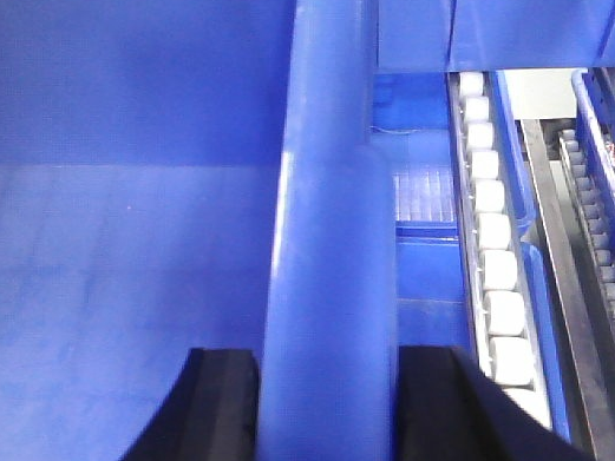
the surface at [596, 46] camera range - 508 millimetres
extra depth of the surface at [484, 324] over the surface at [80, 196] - 64 millimetres
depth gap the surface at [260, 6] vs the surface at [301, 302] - 126 millimetres
